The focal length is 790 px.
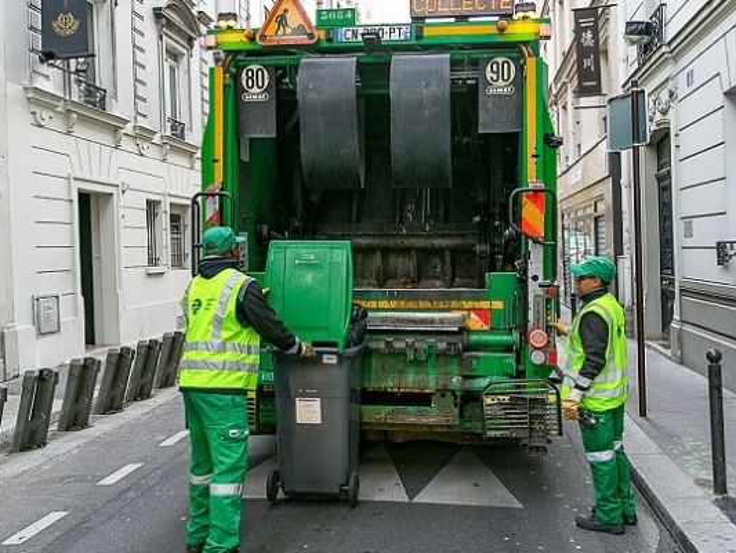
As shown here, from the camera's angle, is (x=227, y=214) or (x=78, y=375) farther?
(x=78, y=375)

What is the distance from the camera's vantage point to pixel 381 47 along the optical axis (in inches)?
222

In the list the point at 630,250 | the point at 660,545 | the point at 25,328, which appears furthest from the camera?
the point at 630,250

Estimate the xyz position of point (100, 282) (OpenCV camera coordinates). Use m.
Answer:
(-4.47, 0.10, 13.34)

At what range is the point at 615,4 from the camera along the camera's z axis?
14120 millimetres

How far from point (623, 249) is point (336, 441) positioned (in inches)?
417

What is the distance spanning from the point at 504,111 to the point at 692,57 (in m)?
5.44

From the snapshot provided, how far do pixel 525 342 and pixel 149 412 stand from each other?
465cm

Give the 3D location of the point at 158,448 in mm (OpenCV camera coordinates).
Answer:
(-1789, 1467, 6804)

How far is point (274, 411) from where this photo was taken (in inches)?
212

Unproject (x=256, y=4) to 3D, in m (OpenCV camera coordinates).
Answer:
(-3.06, -7.42, 21.73)

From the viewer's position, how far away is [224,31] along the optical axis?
568 cm

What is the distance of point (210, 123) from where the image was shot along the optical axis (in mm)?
5733

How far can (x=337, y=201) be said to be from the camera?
6.90 meters

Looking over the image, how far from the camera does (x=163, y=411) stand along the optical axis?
27.6 feet

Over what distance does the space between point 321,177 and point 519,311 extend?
1.78 m

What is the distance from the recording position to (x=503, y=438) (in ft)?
16.8

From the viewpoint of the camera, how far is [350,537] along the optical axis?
15.0ft

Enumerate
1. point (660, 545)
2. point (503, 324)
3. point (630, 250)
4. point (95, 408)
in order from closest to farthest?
1. point (660, 545)
2. point (503, 324)
3. point (95, 408)
4. point (630, 250)

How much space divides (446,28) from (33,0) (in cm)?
777

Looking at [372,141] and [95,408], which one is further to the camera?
[95,408]

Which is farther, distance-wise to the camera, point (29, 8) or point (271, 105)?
point (29, 8)

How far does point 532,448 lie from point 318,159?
2.53 metres
